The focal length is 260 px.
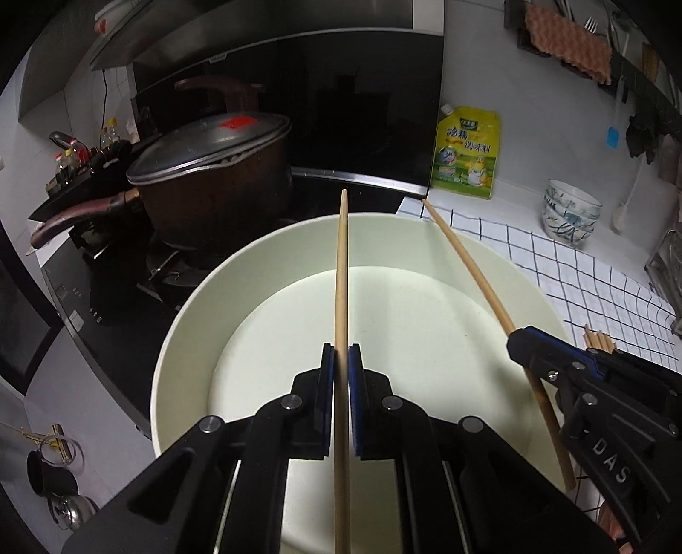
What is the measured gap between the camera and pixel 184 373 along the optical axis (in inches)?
5.87

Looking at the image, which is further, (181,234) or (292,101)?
(292,101)

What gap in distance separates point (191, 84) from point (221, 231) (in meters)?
0.164

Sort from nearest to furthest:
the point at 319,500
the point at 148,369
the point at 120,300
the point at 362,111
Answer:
1. the point at 319,500
2. the point at 148,369
3. the point at 120,300
4. the point at 362,111

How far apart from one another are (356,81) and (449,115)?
18.0cm

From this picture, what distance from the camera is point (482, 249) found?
0.207 m

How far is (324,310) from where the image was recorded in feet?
0.754

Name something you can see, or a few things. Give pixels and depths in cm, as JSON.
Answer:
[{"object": "lidded pot", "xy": [214, 178], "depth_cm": 18.8}, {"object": "basin", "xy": [179, 341], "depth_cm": 15.0}]

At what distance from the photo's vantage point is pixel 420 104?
0.331 metres

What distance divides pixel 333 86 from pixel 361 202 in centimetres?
22.1

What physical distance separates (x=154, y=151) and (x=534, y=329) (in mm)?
336

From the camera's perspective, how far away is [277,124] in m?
0.218

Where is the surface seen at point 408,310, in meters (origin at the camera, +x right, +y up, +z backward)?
(0.061, -0.022, -0.230)

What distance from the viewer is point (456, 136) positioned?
39.1 centimetres

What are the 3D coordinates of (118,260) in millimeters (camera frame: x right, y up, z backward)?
(-396, 45, -338)

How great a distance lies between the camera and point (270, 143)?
0.205 m

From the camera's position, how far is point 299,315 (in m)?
0.226

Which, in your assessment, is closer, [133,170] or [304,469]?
[304,469]
